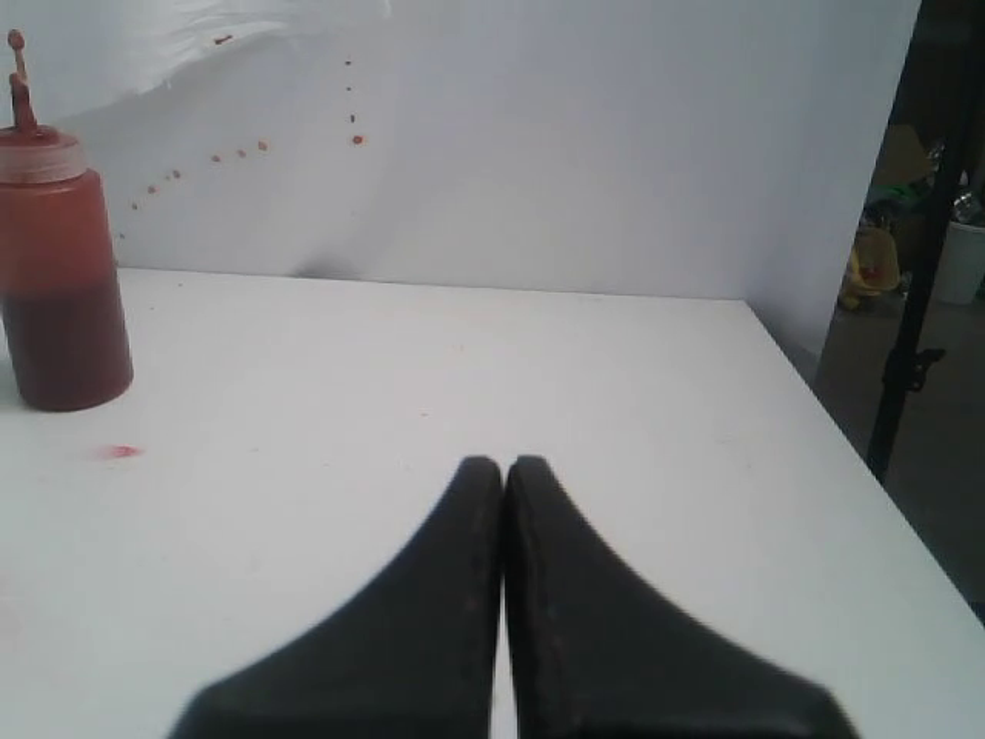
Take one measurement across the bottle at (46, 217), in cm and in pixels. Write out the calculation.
Physical size ~ 22.6 cm
Opposite edges: (21, 60), (78, 410)
Apparent size = sqrt((78 - 21)**2 + (410 - 60)**2) = 355 px
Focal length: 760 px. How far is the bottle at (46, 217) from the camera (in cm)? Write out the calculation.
Distance from the camera = focal length * physical size / apparent size = 760 * 22.6 / 355 = 48.4 cm
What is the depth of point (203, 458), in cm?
47.1
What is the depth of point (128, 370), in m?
0.538
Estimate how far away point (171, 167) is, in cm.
68.9
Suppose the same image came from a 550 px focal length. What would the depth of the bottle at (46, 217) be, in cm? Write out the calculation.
Distance from the camera = focal length * physical size / apparent size = 550 * 22.6 / 355 = 35.0 cm
